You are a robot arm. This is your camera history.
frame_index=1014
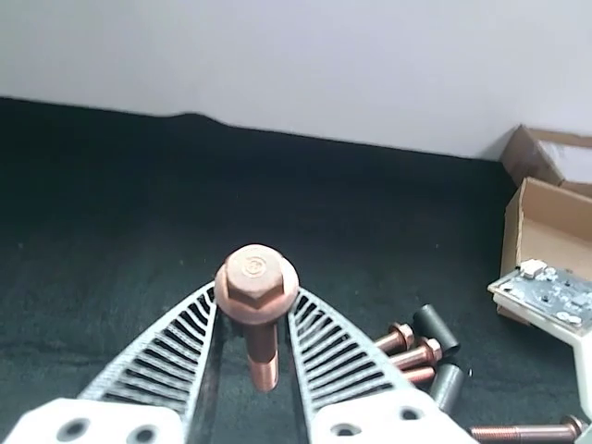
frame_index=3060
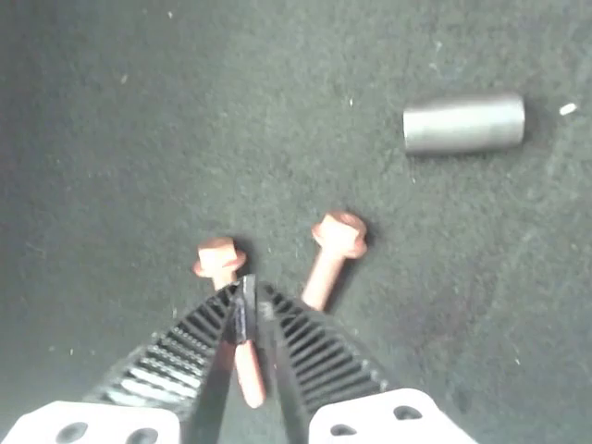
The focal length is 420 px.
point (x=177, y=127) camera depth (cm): 14.9
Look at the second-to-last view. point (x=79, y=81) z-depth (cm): 44.0
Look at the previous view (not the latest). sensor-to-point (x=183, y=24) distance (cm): 41.2
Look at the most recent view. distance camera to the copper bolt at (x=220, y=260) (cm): 15.9
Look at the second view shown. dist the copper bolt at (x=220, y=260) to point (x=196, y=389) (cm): 7.9
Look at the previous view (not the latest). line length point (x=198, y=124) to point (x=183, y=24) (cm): 11.4
